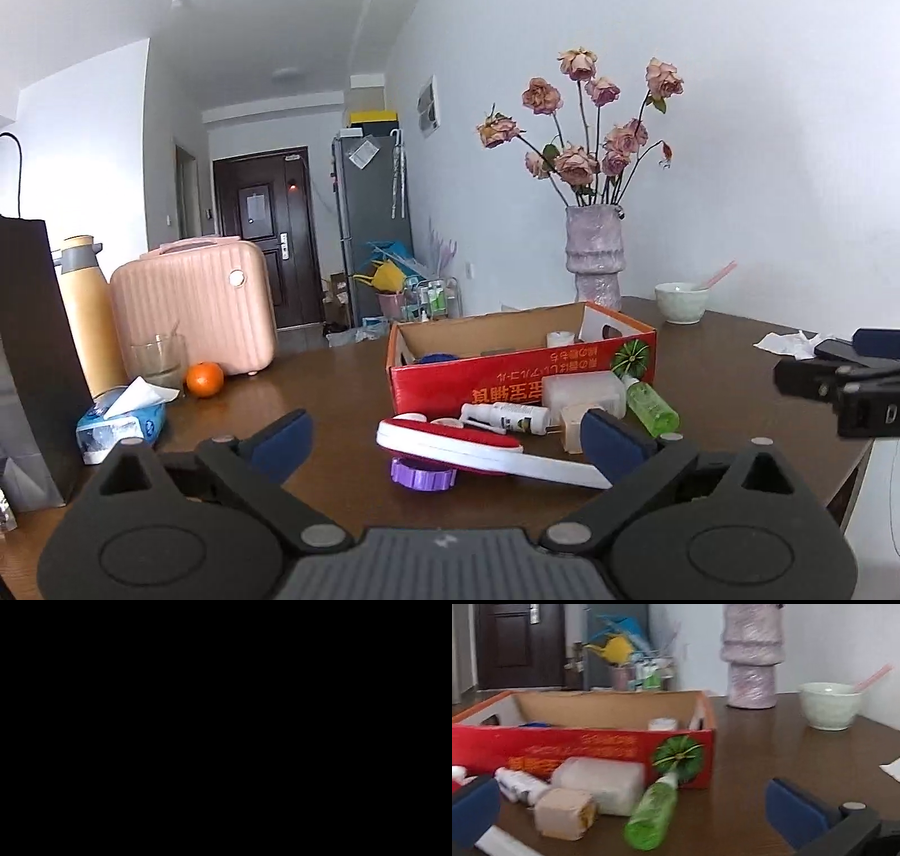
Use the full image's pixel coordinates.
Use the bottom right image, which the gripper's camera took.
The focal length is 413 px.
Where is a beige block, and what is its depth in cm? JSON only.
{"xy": [564, 813], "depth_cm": 34.9}
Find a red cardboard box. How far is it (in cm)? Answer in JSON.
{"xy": [578, 748], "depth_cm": 46.1}
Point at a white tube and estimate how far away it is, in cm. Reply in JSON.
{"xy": [523, 784], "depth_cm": 41.7}
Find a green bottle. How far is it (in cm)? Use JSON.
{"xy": [653, 812], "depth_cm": 34.9}
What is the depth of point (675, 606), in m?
2.479
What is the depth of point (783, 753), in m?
0.566
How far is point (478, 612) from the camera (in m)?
4.862
